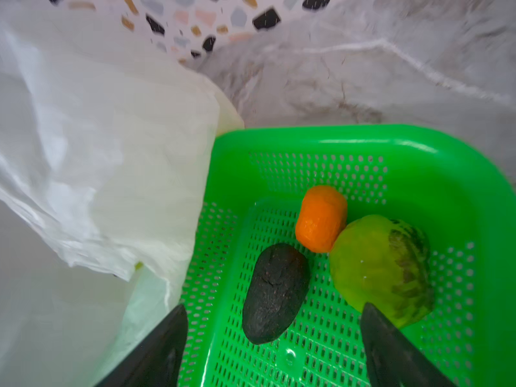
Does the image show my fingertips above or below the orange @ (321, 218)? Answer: The fingertips appear below the orange @ (321, 218) in the image.
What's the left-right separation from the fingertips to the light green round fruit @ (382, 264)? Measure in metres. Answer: About 0.071 m to the right.
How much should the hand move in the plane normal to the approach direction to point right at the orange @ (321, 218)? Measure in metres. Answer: Shift 0.041 m to the right and 0.020 m down.
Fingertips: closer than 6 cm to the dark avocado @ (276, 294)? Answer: No.
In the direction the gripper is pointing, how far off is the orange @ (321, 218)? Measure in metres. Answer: Around 0.104 m forward.
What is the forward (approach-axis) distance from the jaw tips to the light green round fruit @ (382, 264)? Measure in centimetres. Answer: 4.7 cm forward.
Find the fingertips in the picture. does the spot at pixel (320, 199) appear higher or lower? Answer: In the picture, the spot at pixel (320, 199) appears higher than the fingertips.
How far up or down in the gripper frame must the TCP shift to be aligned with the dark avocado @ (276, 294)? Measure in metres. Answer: Shift 0.076 m down.
